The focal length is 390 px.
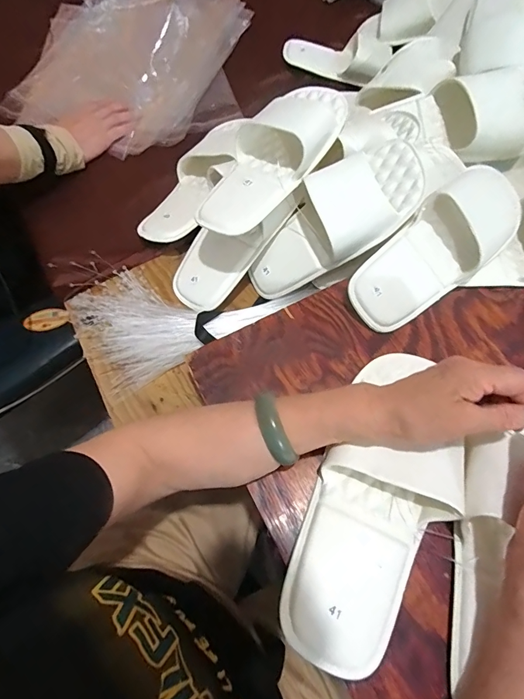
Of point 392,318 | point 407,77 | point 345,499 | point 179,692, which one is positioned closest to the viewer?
point 179,692

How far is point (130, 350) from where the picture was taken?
45.3 centimetres

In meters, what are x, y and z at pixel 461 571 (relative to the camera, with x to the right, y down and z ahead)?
(0.164, 0.183, 0.318)

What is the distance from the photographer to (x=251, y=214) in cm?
42.4

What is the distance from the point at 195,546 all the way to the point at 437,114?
652 millimetres

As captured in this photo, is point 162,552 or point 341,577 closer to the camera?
point 341,577

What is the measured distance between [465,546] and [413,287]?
256mm

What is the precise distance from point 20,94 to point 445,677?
96.0 cm

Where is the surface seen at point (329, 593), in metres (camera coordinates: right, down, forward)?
(0.054, 0.194, 0.308)

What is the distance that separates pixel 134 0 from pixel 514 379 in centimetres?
96.7

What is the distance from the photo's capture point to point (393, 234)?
42.8 centimetres

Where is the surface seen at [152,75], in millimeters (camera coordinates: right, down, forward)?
(-196, -489, 688)

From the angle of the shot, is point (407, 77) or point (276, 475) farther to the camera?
point (407, 77)

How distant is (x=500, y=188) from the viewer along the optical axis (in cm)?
43.1

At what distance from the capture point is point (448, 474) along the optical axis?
31.9 centimetres

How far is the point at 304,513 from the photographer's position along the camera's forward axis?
0.346 metres

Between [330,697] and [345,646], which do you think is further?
[330,697]

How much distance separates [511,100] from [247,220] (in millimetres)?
367

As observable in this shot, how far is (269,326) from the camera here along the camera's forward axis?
17.07 inches

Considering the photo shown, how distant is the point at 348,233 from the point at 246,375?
7.63 inches

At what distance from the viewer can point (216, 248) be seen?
1.630 feet

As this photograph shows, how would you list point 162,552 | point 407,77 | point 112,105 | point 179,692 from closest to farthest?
point 179,692 → point 162,552 → point 407,77 → point 112,105

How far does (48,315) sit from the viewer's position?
2.282 ft
